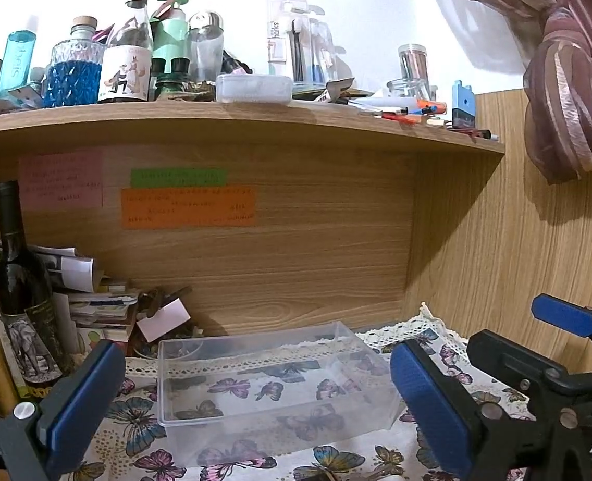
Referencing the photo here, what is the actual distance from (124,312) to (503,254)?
533 millimetres

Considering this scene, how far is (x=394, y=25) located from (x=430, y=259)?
485mm

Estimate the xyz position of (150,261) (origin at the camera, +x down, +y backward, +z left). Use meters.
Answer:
(0.032, -0.458, 0.223)

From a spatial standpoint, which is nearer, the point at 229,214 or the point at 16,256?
the point at 16,256

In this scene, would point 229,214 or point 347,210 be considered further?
point 347,210

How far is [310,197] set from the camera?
533 mm

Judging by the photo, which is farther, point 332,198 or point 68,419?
point 332,198

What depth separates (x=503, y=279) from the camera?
1.345ft

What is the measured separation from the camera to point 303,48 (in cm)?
43.6

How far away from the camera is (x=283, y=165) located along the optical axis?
504mm

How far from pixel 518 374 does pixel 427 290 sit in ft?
1.633

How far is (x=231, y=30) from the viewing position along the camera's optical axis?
1.432 ft

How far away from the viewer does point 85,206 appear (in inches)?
15.85

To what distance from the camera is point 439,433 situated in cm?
7.1

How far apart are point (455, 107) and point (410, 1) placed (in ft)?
1.176

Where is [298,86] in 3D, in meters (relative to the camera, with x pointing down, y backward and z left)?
(-0.158, -0.303, -0.006)

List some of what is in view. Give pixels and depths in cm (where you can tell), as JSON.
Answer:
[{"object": "curtain", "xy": [581, 87]}, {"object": "cluttered shelf", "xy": [206, 123]}, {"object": "clear plastic box", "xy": [274, 384]}, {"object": "dark wine bottle", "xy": [24, 290], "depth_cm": 23.5}]

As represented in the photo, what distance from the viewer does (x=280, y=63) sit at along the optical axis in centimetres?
43.2
